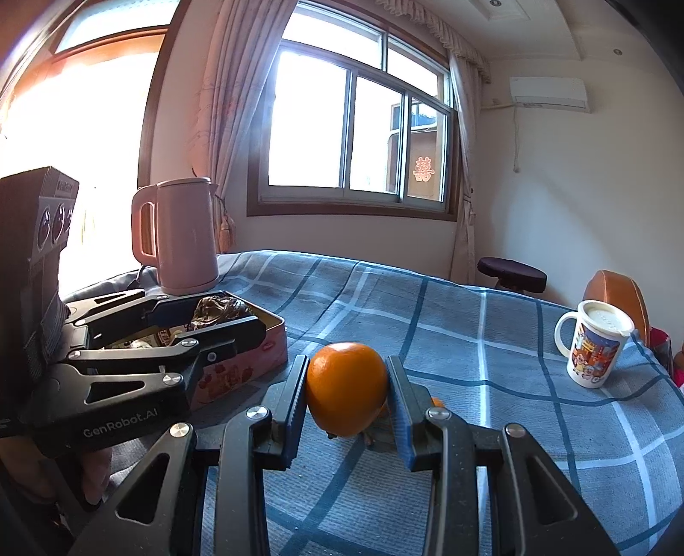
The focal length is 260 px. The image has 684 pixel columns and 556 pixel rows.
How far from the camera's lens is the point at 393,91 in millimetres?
1485

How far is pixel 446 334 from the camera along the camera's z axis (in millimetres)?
353

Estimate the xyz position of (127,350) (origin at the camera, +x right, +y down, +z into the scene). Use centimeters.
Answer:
(-9.4, 2.4, 8.3)

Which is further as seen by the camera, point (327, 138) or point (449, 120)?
point (449, 120)

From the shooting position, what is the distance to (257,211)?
3.892 ft

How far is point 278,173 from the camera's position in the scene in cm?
127.4

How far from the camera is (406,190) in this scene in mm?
1799

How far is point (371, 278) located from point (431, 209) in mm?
1825

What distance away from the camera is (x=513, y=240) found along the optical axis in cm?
203.6

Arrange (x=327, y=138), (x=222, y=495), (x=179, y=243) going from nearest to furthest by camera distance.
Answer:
(x=222, y=495) < (x=179, y=243) < (x=327, y=138)

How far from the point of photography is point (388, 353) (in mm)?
318

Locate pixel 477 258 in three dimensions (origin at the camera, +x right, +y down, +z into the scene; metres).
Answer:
(1.314, -0.355, 2.354)

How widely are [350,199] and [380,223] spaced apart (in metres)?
0.264

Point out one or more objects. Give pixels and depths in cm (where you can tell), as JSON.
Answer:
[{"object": "printed white mug", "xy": [594, 347]}, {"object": "mangosteen", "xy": [218, 310], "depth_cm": 13.6}, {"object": "pink kettle", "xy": [180, 240], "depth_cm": 42.7}]

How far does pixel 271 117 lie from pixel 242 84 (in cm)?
25.9

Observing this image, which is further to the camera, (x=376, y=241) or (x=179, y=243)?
(x=376, y=241)

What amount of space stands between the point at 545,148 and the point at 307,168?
6.759ft

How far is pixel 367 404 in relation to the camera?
0.092 metres
